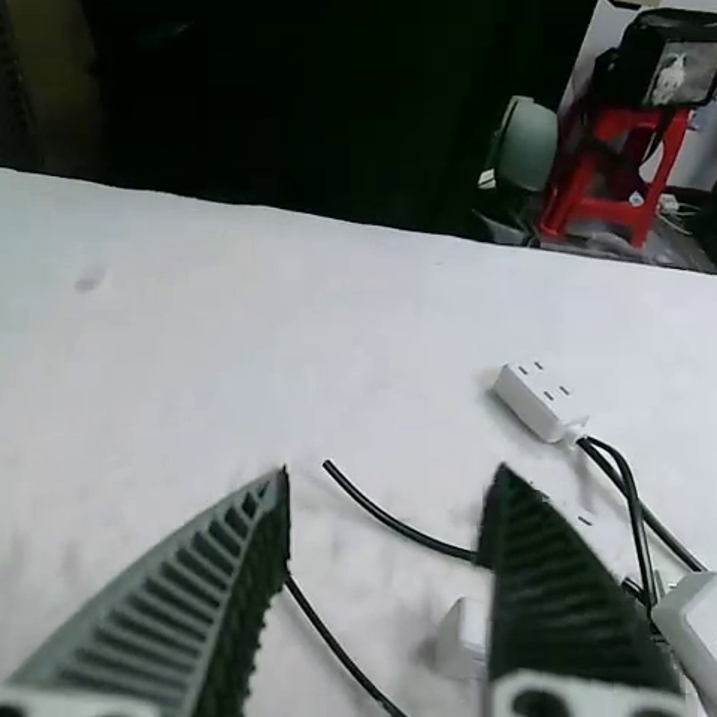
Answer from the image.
Operator: open gripper how much for the plug at pixel column 528, row 387? Round it.
Robot: The breadth of the plug at pixel column 528, row 387 is about 3 centimeters.
Operator: What is the longest dimension of the plug at pixel column 528, row 387? Round it.
Robot: Measured end to end, the plug at pixel column 528, row 387 is approximately 5 centimeters.
